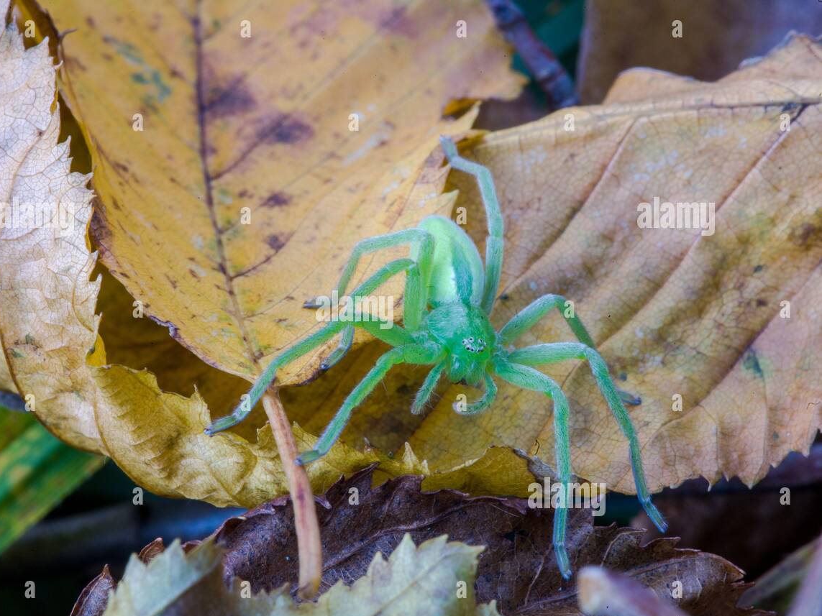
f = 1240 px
**Question:** How far is the green huntsman spider located at x=459, y=338 away from the brown dried leaf located at x=480, y=525 (metres)? Digits only.
**Answer:** 0.019

**Question:** Looking at this photo, what's the depth of the point at x=387, y=14 (metres)? Digits only.
**Answer:** 0.115

**Question:** What distance is the green huntsman spider located at x=459, y=338 from the camera at (metres)? Digits only.
**Answer:** 0.096

